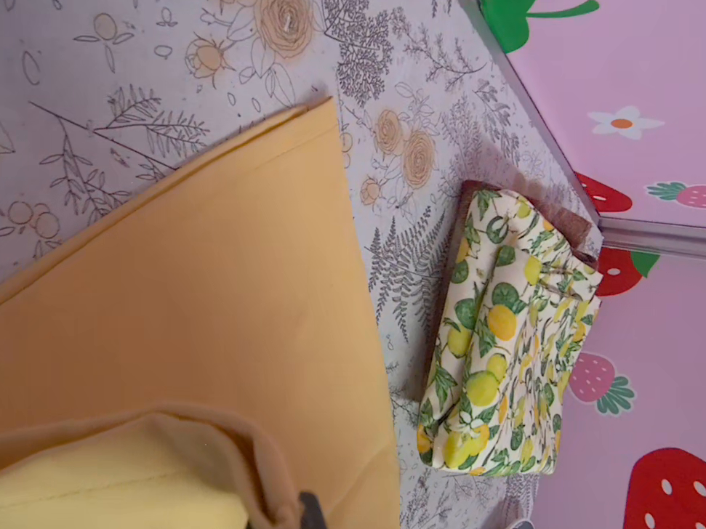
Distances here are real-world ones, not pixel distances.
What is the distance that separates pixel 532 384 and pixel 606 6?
0.286 m

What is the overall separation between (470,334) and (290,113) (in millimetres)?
205

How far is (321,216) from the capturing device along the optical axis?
0.288 metres

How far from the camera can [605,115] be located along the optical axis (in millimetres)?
526

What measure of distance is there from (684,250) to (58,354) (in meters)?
0.776

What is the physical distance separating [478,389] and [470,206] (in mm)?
125

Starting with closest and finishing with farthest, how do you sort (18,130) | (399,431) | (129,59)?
(18,130) < (129,59) < (399,431)

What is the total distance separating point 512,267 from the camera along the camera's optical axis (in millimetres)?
364

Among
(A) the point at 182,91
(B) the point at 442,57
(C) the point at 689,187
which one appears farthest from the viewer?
(C) the point at 689,187

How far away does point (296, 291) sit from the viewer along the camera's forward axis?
28.1cm

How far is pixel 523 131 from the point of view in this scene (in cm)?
48.3

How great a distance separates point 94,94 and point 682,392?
0.757 m

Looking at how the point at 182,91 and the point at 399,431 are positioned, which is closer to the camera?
the point at 182,91

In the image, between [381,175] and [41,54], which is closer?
[41,54]

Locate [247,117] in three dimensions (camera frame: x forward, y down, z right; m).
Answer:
(0.238, -0.070, -0.055)

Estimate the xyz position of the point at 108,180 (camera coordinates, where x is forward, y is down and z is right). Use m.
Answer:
(0.191, -0.033, -0.103)

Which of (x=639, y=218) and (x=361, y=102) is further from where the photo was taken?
(x=639, y=218)

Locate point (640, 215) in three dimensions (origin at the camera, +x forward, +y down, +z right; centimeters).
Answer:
(73.1, -6.6, 38.8)

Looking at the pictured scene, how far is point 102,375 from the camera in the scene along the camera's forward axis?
0.653 feet

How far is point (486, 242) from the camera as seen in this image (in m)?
0.375

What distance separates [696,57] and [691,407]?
44.2 cm

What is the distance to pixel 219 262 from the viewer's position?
23.7 centimetres

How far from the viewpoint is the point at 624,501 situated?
0.692 metres
